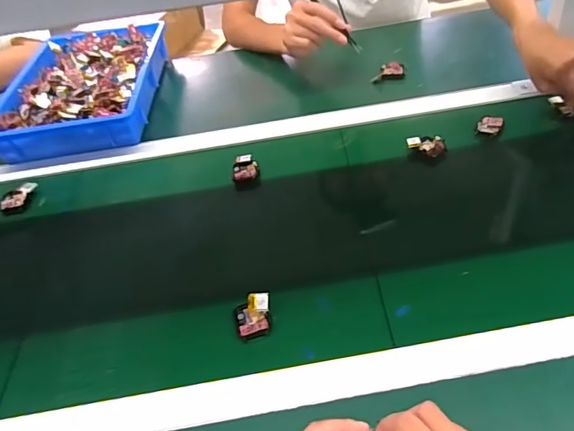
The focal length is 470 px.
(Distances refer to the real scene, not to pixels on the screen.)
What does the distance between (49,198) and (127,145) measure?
0.134 metres

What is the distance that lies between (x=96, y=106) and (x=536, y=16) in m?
0.692

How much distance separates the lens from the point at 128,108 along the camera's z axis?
2.525ft

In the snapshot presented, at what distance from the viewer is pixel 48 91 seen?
2.706ft

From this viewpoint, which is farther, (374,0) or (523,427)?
(374,0)

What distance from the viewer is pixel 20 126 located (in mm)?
805

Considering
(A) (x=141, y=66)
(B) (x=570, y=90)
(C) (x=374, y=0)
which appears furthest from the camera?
(C) (x=374, y=0)

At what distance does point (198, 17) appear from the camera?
2.343 metres

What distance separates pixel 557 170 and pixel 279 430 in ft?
1.901

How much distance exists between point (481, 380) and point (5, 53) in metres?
1.014

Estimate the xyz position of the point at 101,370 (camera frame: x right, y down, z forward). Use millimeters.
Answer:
(-194, 167, 537)

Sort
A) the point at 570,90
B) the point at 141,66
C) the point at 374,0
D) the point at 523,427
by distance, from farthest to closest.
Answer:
the point at 374,0
the point at 141,66
the point at 570,90
the point at 523,427

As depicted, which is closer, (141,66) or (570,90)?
(570,90)

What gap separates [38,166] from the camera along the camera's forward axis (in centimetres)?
81.8

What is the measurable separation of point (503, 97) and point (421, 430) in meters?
0.603

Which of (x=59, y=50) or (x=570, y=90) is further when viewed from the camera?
(x=59, y=50)

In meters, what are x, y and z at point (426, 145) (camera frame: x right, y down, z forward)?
(0.207, -0.102, 0.666)

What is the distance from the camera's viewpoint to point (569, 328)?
0.466 m

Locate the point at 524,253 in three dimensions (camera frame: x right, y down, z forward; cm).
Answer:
(29.7, 4.7, 54.8)

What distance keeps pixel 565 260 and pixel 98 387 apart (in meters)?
0.542

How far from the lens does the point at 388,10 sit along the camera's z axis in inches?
38.07

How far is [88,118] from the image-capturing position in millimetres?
774

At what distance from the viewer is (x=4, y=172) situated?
31.77 inches
